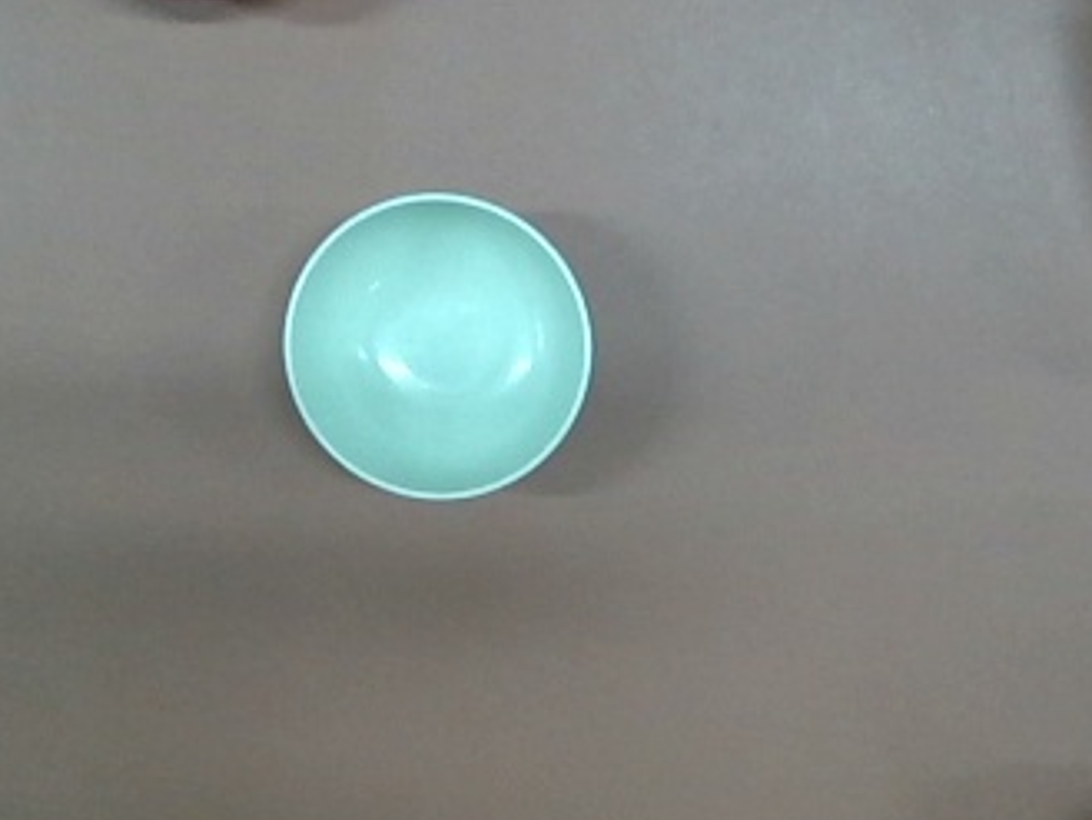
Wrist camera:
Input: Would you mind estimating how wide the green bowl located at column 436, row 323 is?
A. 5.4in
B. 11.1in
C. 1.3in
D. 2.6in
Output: A
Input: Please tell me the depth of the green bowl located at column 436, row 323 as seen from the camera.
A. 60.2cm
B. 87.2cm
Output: A
